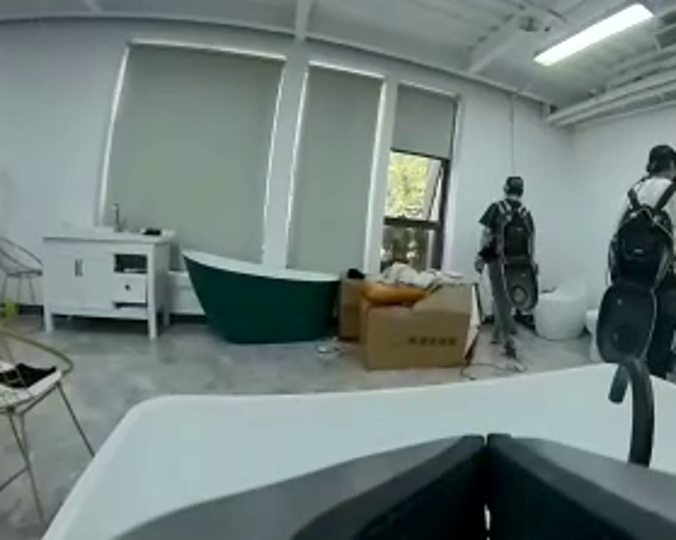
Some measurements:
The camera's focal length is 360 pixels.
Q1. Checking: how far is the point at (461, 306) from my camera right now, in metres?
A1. Roughly 2.399 m from the viewpoint.

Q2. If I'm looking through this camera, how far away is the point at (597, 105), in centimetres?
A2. 262.0 cm, roughly.

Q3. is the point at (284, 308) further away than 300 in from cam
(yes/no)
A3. No

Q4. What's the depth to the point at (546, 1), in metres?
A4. It's about 1.881 m away.

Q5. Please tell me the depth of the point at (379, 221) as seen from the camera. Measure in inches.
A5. The depth is 141.6 in.

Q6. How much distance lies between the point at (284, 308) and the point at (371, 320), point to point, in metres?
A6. My estimate is 0.788 m.

